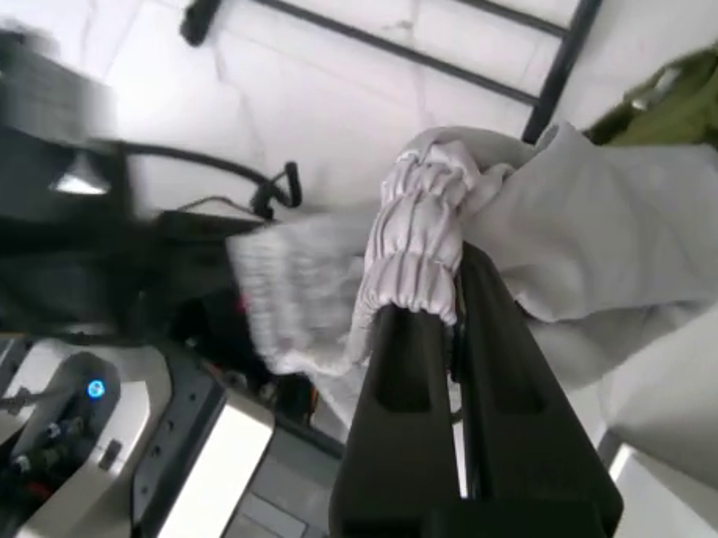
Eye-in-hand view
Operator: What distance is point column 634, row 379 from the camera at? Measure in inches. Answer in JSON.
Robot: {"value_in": 34.1}
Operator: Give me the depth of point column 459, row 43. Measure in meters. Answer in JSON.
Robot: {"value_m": 0.970}
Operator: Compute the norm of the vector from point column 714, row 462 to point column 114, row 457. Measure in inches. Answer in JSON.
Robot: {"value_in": 36.8}
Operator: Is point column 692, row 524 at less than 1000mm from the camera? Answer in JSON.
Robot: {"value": true}
